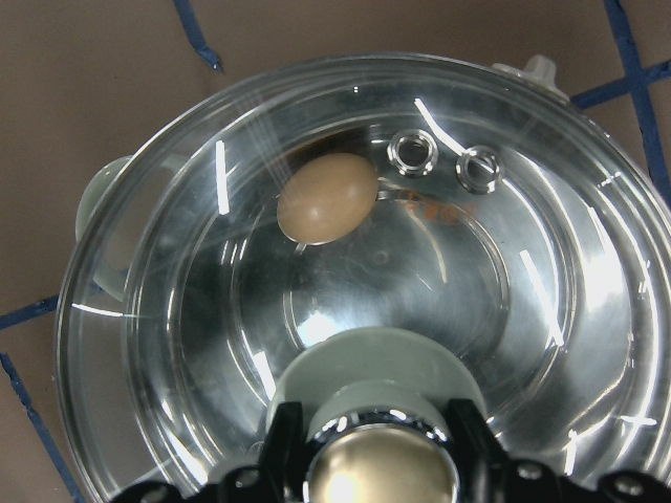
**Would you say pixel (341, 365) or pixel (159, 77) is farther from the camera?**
Pixel (159, 77)

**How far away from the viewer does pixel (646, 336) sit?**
20.4 centimetres

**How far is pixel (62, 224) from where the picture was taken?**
34.2 centimetres

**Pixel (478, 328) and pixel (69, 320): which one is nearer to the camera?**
Pixel (69, 320)

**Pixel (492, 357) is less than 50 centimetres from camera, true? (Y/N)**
Y

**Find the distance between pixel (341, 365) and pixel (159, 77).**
24.1 centimetres

